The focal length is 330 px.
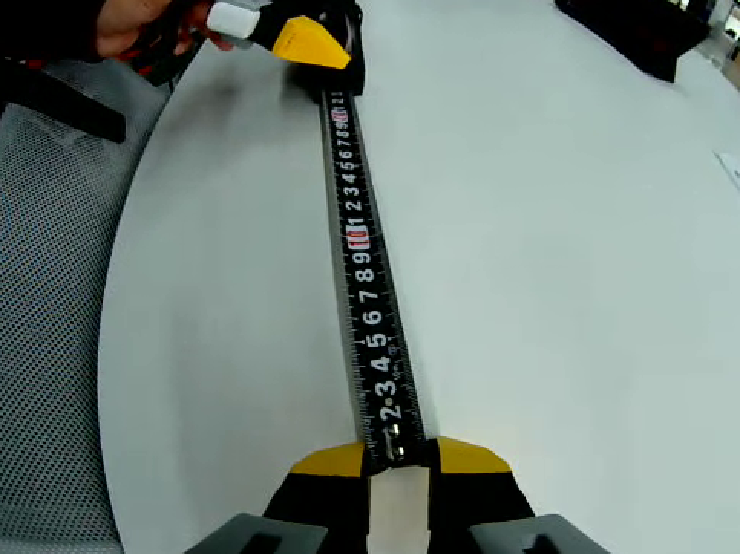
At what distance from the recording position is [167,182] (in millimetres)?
209

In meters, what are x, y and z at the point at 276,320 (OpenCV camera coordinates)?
(-0.046, 0.021, 0.153)

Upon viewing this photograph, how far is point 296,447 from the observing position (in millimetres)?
128

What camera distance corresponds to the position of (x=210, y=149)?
0.216 metres

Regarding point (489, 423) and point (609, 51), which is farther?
point (609, 51)

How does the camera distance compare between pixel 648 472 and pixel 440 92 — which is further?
pixel 440 92

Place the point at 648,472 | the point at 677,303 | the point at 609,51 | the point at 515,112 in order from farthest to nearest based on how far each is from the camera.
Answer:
the point at 609,51, the point at 515,112, the point at 677,303, the point at 648,472

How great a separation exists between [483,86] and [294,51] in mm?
146

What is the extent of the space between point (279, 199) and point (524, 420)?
0.575 feet

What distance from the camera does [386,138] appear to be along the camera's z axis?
196mm

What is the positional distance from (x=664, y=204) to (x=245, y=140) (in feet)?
1.022

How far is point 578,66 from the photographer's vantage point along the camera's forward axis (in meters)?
0.229

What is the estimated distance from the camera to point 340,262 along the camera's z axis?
5.49 inches

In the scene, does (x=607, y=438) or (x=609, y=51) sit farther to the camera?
(x=609, y=51)

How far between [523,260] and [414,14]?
327mm

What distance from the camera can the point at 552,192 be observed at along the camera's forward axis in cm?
16.8

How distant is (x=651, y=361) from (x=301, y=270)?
196mm

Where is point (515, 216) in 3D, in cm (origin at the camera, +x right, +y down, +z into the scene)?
(7.9, -3.4, 16.4)

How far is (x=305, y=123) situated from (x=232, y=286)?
12.8 cm

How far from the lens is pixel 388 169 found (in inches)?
7.28

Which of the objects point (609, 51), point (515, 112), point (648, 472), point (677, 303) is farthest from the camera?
point (609, 51)

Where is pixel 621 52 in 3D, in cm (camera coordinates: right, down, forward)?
(31.6, -30.0, 24.9)

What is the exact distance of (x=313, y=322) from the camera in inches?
5.96
